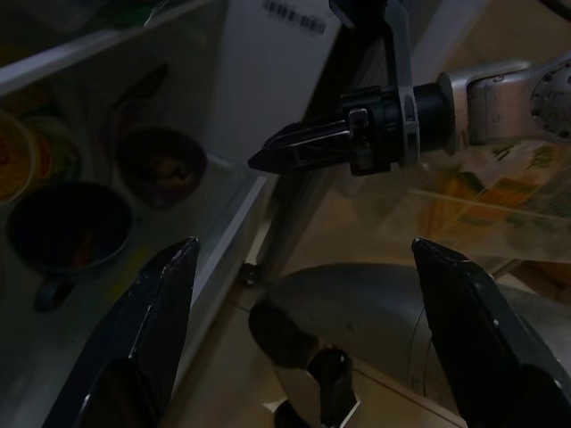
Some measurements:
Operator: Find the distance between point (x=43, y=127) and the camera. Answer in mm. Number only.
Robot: 380
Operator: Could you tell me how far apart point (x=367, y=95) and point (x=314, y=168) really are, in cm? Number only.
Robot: 6.1
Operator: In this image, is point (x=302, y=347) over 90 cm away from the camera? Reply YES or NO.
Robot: NO
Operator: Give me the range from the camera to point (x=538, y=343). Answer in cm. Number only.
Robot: 6.7
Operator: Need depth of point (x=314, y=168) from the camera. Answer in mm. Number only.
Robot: 266
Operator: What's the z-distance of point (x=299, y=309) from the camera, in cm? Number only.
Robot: 40.8
